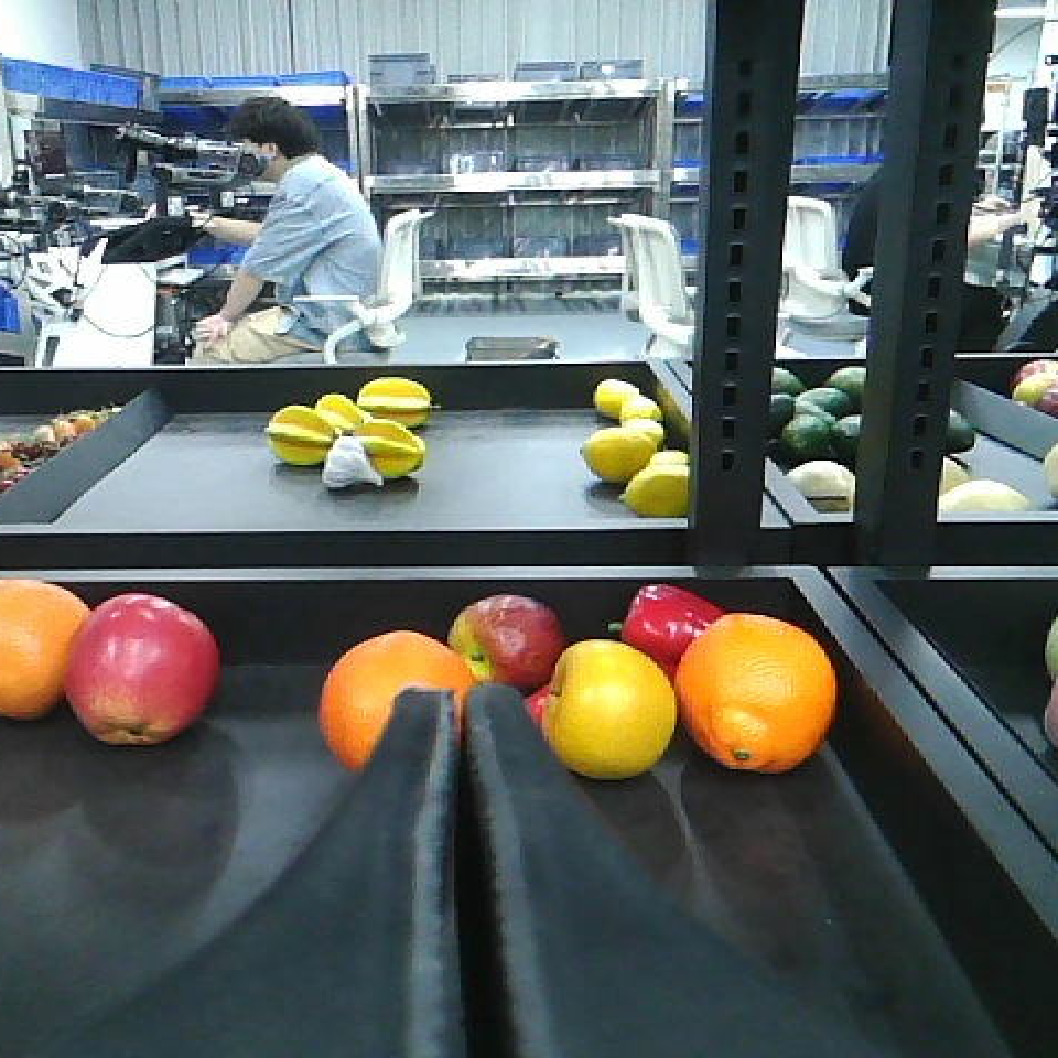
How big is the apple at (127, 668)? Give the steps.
Physical size ≈ 9.2 cm
Opposite edges: (69, 668), (219, 668)
Apparent size = 219 - 69 = 150 px
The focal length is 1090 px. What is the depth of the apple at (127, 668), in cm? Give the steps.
Depth = focal length × physical size / apparent size = 1090 × 9.2 / 150 = 66.9 cm
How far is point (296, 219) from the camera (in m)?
3.24
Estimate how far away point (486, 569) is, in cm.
81.4
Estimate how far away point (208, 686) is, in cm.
71.4
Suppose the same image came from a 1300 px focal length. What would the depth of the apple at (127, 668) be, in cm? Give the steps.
Depth = focal length × physical size / apparent size = 1300 × 9.2 / 150 = 79.7 cm
